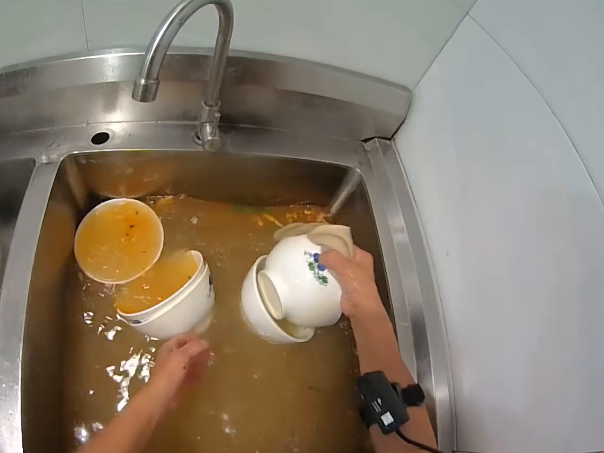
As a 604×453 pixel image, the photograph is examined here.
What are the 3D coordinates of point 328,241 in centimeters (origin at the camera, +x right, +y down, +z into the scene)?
(3.8, 2.2, 46.7)

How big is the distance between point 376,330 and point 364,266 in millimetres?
90

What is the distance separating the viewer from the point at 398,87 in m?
0.558

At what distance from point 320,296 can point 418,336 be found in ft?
0.527

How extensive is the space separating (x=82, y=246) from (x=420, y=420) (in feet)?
1.933

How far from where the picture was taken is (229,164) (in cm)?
57.2

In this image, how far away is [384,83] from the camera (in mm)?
557

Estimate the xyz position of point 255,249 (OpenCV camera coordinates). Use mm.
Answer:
(-85, 43, 593)

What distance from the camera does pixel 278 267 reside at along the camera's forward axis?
1.631ft

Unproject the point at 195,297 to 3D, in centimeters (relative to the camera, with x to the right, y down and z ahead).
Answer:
(-16.1, 10.6, 46.7)

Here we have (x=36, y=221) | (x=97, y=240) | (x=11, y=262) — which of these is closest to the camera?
(x=11, y=262)

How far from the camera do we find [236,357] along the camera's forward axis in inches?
19.30

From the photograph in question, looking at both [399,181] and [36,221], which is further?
[399,181]

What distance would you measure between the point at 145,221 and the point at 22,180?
241 millimetres

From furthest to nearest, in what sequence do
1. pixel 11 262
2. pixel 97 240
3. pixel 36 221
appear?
pixel 97 240
pixel 36 221
pixel 11 262

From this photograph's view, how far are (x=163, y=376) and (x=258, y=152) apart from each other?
0.388 meters

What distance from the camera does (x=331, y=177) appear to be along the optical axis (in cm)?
64.2

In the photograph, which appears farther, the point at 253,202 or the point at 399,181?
the point at 253,202

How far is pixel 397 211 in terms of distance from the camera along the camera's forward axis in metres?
0.528

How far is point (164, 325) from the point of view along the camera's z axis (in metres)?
0.440

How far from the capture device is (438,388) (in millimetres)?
396

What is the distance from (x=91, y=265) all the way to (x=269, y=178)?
0.362 metres
